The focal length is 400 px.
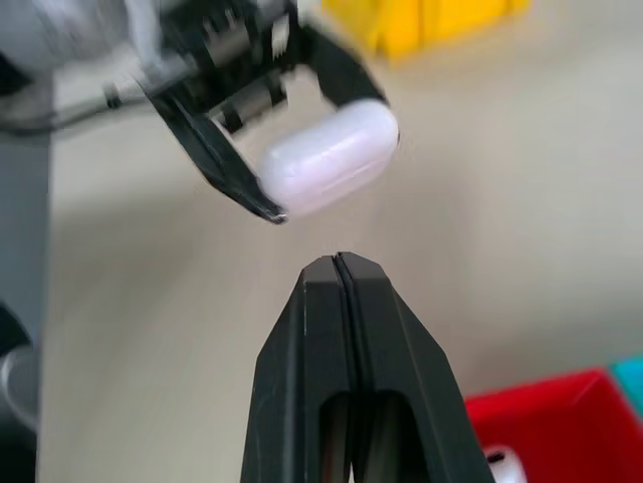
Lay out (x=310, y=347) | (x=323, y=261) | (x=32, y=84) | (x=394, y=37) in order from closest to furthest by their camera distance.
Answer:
(x=310, y=347) < (x=323, y=261) < (x=32, y=84) < (x=394, y=37)

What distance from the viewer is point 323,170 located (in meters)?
0.14

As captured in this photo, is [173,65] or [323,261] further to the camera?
[173,65]

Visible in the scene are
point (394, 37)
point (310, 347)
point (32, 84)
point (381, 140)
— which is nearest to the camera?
point (310, 347)

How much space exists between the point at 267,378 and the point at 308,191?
3.45 inches

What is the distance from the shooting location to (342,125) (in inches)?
5.46

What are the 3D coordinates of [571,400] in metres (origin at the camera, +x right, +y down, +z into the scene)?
(0.102, 0.064, 0.157)

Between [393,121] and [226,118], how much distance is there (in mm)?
85

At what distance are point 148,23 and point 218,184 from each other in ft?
0.26

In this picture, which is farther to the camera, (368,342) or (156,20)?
(156,20)

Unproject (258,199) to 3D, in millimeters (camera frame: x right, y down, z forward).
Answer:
(-21, -15, 146)

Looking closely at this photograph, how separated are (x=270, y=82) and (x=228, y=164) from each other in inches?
2.50

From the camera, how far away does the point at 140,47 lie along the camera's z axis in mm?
174

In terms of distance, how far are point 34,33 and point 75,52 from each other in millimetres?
20

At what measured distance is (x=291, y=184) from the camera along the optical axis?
0.14m

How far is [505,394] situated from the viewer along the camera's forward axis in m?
0.14

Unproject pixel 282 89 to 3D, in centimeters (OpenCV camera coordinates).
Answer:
(-1.7, -7.6, 19.7)

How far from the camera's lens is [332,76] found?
17.2cm

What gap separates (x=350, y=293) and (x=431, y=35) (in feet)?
1.13

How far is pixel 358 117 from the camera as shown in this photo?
0.14 m

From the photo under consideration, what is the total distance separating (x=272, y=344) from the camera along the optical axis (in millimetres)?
68

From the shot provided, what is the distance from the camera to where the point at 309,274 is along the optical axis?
81 mm

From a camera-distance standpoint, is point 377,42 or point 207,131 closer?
point 207,131
